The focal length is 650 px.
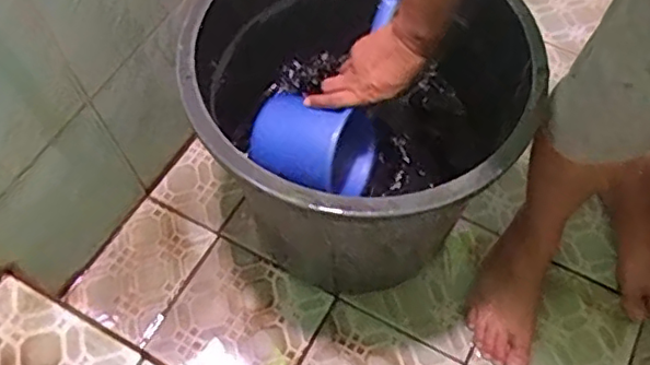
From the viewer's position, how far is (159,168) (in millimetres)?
1031

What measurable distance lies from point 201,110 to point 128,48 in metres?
0.239

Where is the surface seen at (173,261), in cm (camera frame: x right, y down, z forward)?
(-22.1, 11.6, 98.1)

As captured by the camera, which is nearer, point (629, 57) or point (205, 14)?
point (629, 57)

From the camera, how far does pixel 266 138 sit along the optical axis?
80.8 cm

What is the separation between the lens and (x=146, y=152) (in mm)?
976

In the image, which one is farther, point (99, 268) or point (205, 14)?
point (99, 268)

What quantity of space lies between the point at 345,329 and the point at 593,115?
50.0 cm

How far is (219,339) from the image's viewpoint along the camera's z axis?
928 millimetres

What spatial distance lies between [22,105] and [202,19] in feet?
0.679

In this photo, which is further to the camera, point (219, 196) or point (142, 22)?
point (219, 196)

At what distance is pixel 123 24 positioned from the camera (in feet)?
2.599

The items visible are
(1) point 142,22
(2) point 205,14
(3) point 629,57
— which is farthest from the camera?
(1) point 142,22

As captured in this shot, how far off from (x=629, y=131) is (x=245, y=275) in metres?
0.601

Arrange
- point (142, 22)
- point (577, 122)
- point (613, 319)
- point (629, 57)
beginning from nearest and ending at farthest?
point (629, 57) → point (577, 122) → point (142, 22) → point (613, 319)

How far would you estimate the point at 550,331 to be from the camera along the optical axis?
91.0 centimetres

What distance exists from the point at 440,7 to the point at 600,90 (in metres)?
0.175

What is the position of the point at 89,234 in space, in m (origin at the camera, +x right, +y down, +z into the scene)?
(-0.328, 0.071, 0.940)

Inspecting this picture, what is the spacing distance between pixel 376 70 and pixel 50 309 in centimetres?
47.7

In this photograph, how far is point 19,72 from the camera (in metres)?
0.669

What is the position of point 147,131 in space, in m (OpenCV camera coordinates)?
(-0.254, -0.074, 0.951)

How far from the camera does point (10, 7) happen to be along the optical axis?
23.91 inches

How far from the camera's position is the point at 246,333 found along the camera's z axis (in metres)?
0.931
